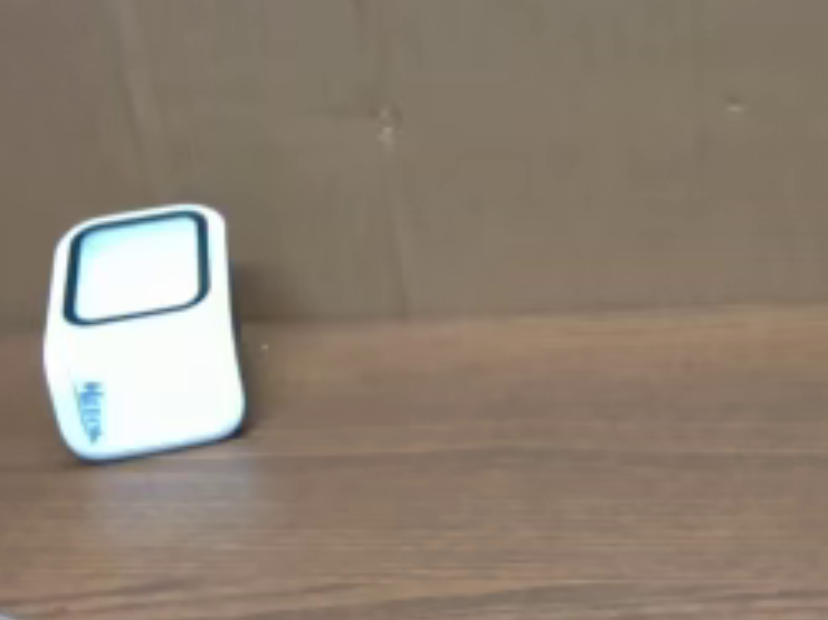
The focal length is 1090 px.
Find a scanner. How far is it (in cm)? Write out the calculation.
Position in the image: (149, 333)
Endpoints: (44, 345), (234, 321)
Apparent size = sqrt((234 - 44)^2 + (345 - 321)^2) = 192 px
Real size ≈ 8.9 cm
Distance = focal length * real size / apparent size = 1090 * 8.9 / 192 = 50.5 cm
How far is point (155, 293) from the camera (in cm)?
53.7
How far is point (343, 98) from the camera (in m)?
0.605
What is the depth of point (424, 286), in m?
0.647
